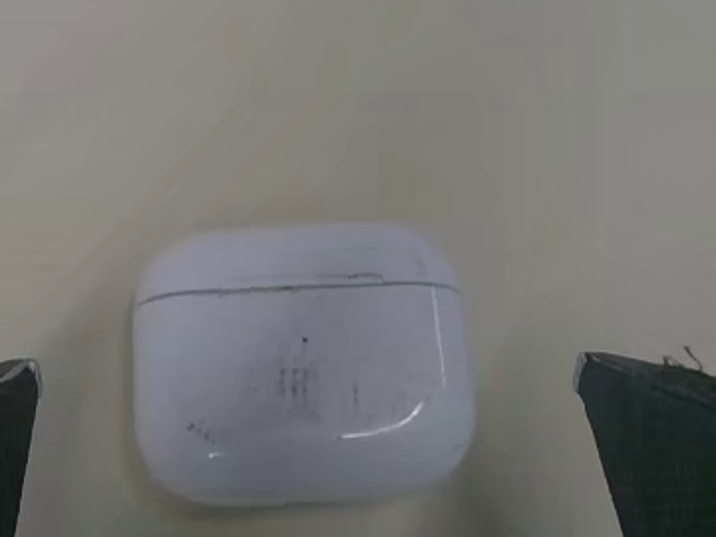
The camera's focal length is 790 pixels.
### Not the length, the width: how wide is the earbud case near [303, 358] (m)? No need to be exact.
About 0.05 metres

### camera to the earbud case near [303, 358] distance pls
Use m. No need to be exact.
About 0.10 metres

